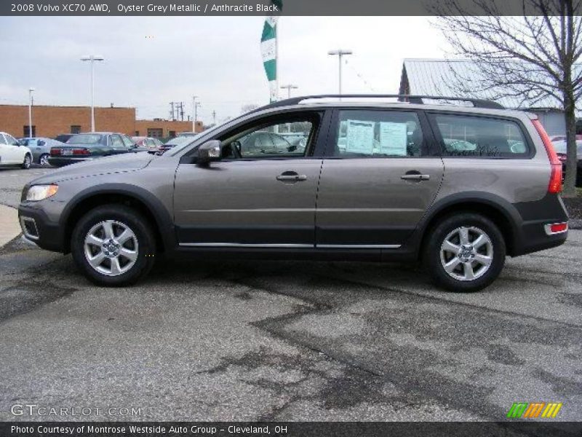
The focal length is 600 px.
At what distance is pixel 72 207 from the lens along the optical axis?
5.50 meters

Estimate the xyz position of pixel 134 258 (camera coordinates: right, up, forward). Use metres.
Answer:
(-1.43, -0.37, 5.48)

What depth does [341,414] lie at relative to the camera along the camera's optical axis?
3105mm

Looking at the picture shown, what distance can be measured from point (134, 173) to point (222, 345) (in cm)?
212

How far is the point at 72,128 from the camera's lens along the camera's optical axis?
6194 centimetres

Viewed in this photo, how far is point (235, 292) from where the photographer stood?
5480mm

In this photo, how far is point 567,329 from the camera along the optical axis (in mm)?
4547

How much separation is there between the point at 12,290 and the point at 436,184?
3997 millimetres

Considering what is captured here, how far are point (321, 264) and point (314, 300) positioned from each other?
4.94 feet

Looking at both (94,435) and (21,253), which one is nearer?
(94,435)

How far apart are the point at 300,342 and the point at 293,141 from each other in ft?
7.17

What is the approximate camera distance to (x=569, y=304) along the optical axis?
5.24m

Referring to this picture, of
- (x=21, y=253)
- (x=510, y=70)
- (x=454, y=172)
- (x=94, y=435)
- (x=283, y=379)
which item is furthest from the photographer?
(x=510, y=70)

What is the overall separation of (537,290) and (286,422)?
3.61 meters

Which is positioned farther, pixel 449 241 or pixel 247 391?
pixel 449 241

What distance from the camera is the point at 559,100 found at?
12.2 meters

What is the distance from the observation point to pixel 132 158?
5.78 metres

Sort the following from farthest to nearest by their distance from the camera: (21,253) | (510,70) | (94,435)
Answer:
(510,70) → (21,253) → (94,435)

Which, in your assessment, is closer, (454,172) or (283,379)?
(283,379)

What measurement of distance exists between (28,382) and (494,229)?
402 centimetres

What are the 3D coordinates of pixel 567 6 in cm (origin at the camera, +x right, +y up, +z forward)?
(523, 400, 1133)

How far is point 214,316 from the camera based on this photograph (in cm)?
475

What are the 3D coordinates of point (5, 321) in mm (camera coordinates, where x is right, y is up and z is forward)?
(-2181, -786, 4566)
